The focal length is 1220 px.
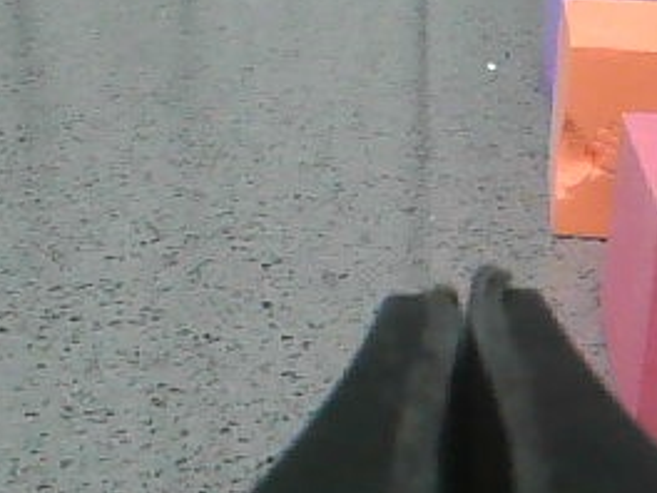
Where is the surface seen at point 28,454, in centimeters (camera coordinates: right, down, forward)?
(-6.4, 4.4, 28.4)

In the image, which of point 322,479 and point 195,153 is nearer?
point 322,479

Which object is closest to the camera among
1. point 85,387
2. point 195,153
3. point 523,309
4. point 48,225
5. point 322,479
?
point 322,479

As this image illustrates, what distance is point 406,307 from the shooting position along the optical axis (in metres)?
0.116

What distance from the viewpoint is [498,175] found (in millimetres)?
419

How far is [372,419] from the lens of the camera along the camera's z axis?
0.309 feet

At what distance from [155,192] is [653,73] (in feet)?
0.541

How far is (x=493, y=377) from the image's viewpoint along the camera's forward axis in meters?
0.100

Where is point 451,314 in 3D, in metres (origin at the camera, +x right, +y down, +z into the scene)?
(0.012, 0.006, 0.116)

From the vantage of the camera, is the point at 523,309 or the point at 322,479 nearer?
the point at 322,479

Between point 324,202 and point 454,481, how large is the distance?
0.300m

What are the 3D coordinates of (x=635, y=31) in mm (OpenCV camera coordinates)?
(94, -65, 363)

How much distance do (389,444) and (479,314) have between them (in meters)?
0.027

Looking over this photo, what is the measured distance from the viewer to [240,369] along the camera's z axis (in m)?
0.311

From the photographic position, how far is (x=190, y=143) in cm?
44.4

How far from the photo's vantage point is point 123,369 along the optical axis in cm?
31.3

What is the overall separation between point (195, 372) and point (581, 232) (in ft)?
0.429

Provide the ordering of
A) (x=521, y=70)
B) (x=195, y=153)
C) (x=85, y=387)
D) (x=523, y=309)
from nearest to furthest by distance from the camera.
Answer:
(x=523, y=309) < (x=85, y=387) < (x=195, y=153) < (x=521, y=70)

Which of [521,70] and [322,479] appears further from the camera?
[521,70]

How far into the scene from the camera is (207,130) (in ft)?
1.497

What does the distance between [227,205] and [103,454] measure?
12.8 cm

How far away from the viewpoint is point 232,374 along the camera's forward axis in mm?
310

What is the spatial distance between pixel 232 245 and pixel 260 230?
13 mm
